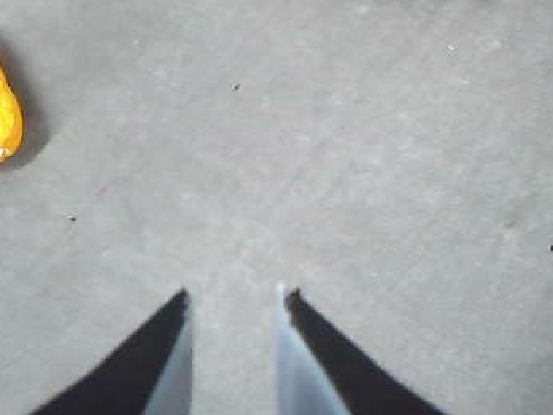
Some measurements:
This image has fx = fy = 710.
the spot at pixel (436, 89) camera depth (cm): 45.4
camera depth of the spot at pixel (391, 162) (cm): 43.1
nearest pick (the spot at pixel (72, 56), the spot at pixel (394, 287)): spot at pixel (394, 287)
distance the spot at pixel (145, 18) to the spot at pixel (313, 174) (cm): 17.8
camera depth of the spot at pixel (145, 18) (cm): 50.3
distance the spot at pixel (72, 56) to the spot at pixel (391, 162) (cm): 23.4
